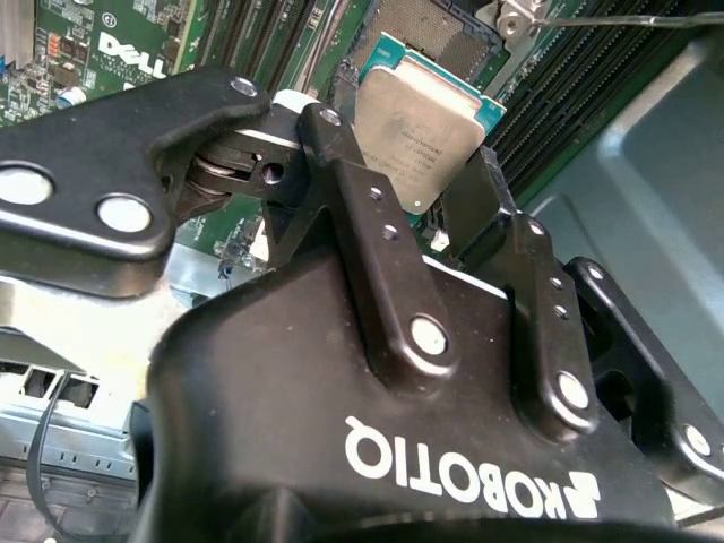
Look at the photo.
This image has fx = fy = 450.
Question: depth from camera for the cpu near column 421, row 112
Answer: Depth: 12.5 cm.

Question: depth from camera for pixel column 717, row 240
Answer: Depth: 14.5 cm.

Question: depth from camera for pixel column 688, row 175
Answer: Depth: 16.4 cm.

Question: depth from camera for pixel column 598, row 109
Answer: Depth: 19.3 cm.

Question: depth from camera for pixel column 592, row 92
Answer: Depth: 18.8 cm.

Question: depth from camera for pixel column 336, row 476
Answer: Depth: 4.9 cm.

